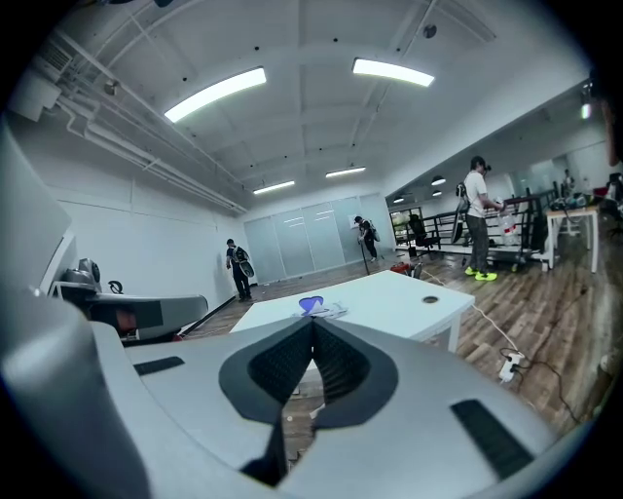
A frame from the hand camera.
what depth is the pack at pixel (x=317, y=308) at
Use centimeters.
53.8 cm.
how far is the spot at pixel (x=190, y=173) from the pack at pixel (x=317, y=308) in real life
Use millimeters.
4121 mm.
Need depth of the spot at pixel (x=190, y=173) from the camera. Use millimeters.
2663 mm.
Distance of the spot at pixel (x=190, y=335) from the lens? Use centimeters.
180.0 cm.
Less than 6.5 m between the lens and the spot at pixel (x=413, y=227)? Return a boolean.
True
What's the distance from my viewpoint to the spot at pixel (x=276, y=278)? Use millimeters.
5056 mm.
